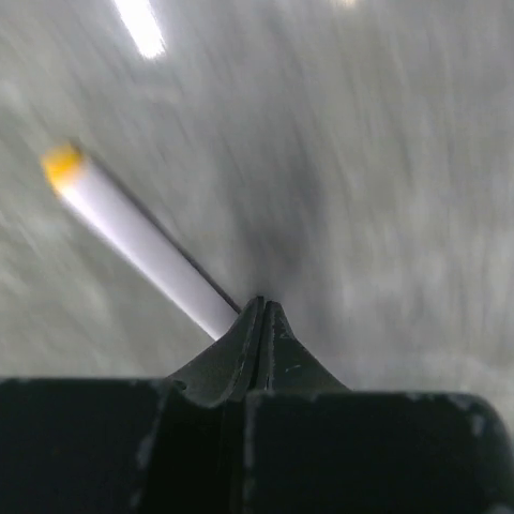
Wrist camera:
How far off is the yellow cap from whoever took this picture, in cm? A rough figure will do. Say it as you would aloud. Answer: twelve centimetres
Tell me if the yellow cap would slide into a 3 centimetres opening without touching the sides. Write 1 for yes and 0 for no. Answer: 1
